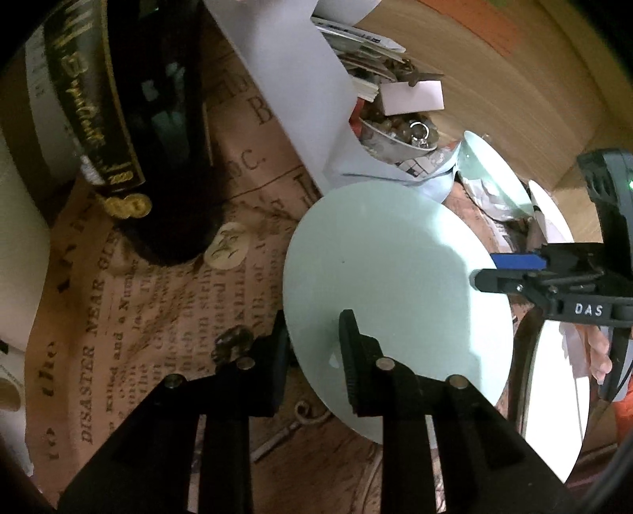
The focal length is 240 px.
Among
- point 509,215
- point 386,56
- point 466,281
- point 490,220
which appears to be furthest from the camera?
point 490,220

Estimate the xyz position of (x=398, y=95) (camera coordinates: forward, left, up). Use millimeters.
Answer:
(189, -80, 154)

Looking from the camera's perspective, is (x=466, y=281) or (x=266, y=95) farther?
(x=466, y=281)

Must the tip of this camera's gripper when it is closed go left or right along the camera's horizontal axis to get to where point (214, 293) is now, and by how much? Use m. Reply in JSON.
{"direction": "left", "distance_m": 0.056}

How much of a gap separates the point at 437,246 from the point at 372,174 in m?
0.08

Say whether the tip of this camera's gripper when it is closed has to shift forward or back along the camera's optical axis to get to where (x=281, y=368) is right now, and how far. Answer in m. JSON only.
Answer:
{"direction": "back", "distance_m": 0.049}

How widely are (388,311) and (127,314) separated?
0.16 metres

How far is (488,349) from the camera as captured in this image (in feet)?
0.43

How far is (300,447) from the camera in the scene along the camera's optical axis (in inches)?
3.54

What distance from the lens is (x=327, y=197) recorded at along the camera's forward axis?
148 mm

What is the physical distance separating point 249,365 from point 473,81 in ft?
1.28

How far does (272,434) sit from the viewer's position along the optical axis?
0.300 ft

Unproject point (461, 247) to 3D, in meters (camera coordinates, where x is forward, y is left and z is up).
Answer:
(0.181, -0.124, 0.006)

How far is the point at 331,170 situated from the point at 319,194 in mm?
34

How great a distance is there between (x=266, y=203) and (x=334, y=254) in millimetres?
55

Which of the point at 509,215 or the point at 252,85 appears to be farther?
the point at 509,215

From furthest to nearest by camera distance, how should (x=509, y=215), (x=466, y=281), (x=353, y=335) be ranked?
(x=509, y=215)
(x=466, y=281)
(x=353, y=335)

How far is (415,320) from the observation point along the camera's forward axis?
0.14 metres

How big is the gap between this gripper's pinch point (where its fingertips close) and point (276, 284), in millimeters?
29

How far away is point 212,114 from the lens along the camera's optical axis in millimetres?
110

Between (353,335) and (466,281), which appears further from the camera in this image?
(466,281)

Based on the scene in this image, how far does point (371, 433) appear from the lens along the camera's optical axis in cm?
8.8

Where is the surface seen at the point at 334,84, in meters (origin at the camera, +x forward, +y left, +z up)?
(0.131, -0.012, 0.112)

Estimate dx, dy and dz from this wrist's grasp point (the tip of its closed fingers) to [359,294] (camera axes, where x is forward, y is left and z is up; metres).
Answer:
(0.008, -0.025, 0.011)

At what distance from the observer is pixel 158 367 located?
0.316ft

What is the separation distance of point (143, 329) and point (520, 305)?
0.32m

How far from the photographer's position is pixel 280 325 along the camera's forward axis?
0.342ft
